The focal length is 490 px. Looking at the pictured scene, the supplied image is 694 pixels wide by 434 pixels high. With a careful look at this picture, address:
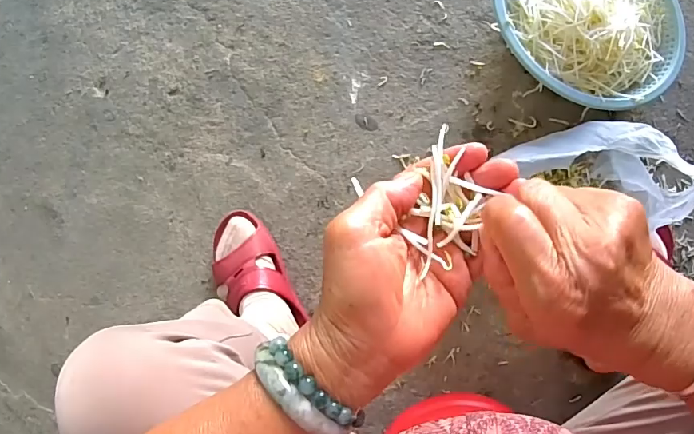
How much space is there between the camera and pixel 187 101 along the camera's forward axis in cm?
75.9

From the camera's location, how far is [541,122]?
2.248 feet

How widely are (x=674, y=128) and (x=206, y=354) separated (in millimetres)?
751

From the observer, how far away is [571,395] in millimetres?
663

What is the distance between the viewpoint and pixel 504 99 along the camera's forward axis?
0.690m

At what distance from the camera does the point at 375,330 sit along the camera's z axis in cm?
24.3

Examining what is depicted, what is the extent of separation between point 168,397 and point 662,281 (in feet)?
0.999

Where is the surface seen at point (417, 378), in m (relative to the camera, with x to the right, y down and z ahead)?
(0.104, 0.237, 0.693)

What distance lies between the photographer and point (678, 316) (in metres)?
0.205

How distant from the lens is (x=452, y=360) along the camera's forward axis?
683mm

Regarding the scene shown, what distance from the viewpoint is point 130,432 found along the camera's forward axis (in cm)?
26.8

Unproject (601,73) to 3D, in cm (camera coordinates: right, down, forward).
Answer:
(34.5, -20.5, 59.1)

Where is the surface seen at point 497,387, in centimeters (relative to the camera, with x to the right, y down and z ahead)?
(22.5, 25.0, 67.5)

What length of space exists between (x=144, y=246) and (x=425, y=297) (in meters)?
0.633

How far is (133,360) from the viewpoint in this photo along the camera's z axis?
0.964 feet

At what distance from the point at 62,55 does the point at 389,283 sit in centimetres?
88.5
